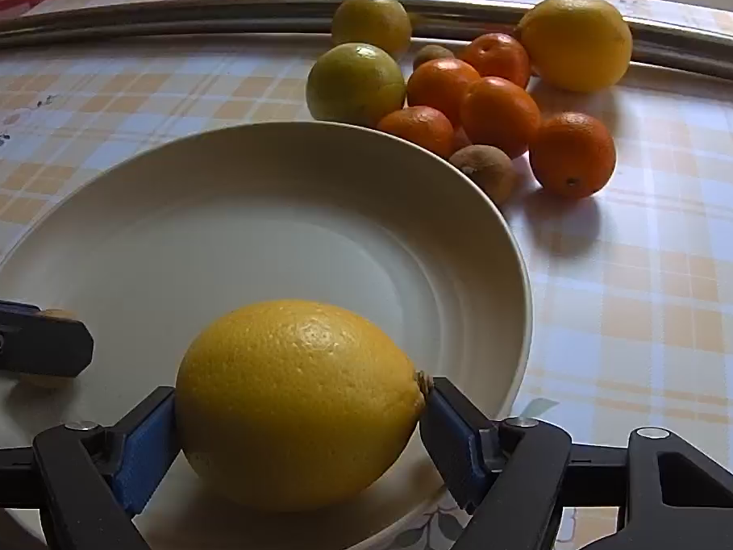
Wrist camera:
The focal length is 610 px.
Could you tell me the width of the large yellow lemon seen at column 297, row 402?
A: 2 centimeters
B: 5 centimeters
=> B
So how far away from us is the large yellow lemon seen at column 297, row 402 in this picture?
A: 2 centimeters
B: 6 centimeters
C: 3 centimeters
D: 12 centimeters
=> D
